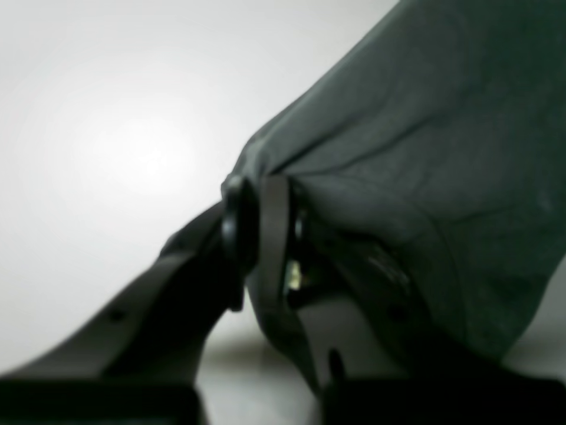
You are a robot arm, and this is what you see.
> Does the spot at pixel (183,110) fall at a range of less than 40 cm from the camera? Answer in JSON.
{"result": true}
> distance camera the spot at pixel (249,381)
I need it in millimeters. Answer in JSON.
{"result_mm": 187}
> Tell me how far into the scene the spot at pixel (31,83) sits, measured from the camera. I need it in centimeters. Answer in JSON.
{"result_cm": 15.9}
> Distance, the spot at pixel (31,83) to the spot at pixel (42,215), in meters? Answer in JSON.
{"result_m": 0.070}
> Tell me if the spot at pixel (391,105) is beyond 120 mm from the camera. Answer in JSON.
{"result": true}
